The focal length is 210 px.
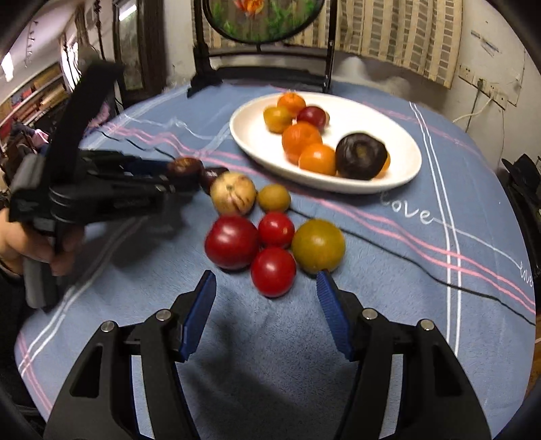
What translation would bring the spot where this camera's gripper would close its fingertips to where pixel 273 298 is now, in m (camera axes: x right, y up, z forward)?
(0.003, -0.017, 0.008)

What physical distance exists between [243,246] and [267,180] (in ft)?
0.302

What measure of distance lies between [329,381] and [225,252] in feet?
0.360

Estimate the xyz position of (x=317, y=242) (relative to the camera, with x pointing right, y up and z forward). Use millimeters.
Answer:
(31, -14, 129)

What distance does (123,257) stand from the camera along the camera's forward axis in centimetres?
15.6

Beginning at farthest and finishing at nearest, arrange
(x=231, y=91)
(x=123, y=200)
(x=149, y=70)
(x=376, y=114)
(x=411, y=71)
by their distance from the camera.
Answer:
(x=149, y=70)
(x=411, y=71)
(x=231, y=91)
(x=376, y=114)
(x=123, y=200)

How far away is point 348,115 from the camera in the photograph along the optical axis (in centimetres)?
30.1

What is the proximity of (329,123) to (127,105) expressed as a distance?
193.3 centimetres

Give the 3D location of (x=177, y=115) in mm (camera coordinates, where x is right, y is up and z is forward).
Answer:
(-181, 211, 351)

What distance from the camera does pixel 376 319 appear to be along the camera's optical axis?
0.227 ft

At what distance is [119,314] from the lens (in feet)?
0.397

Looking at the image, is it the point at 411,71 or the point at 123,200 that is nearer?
the point at 123,200

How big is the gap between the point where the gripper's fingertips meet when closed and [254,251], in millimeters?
22

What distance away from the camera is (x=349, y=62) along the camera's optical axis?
74.9 cm

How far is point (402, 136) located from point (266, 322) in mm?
298

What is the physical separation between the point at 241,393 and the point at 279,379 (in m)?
0.025

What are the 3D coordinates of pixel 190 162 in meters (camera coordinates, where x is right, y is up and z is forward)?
(-0.081, 0.061, 0.200)

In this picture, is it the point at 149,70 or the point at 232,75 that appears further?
the point at 149,70

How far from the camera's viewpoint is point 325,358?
10.7cm

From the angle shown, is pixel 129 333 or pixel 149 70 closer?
pixel 129 333

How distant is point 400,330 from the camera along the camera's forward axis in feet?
0.215

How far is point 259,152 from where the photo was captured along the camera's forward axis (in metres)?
0.237

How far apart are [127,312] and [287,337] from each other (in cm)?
12.2

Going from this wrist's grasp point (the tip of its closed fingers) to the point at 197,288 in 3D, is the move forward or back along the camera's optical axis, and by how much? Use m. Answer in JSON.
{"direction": "back", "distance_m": 0.034}

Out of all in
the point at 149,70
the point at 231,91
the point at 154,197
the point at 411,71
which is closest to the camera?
the point at 154,197

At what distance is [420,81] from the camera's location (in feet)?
2.039

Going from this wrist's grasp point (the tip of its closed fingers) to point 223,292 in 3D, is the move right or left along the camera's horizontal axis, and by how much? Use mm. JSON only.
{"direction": "left", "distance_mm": 33}
